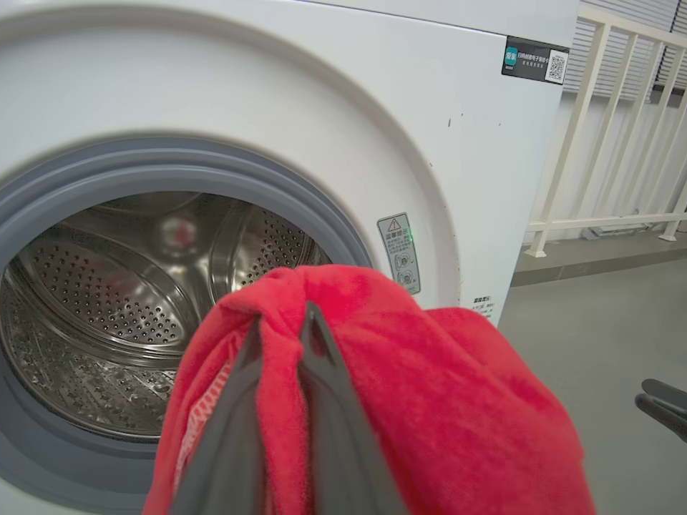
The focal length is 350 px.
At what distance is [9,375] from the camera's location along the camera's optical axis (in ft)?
0.760

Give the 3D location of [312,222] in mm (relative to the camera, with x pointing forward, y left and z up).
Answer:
(234, 21, 23)

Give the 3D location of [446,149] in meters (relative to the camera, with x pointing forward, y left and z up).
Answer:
(0.245, -0.069, 0.073)

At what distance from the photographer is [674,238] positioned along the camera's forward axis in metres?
1.782

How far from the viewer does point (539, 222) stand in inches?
54.30

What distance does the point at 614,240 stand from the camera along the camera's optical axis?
65.62 inches

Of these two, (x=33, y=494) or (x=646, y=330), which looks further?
(x=646, y=330)

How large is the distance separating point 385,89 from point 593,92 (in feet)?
4.531

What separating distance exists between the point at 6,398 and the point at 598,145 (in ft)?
5.627

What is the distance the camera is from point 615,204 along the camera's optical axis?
5.236 feet

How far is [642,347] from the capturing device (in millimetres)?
1110

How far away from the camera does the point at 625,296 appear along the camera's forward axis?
1401 mm

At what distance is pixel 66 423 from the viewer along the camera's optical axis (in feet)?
0.908

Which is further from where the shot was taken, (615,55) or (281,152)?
(615,55)

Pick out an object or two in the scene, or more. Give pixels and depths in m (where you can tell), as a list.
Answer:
- clothes (413, 373)
- white railing (642, 129): 1.442 m
- steel drum (113, 308): 0.471 m

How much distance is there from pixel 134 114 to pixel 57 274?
15.17 inches

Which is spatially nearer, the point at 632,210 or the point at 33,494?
the point at 33,494

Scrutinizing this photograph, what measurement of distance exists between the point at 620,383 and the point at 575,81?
910 mm
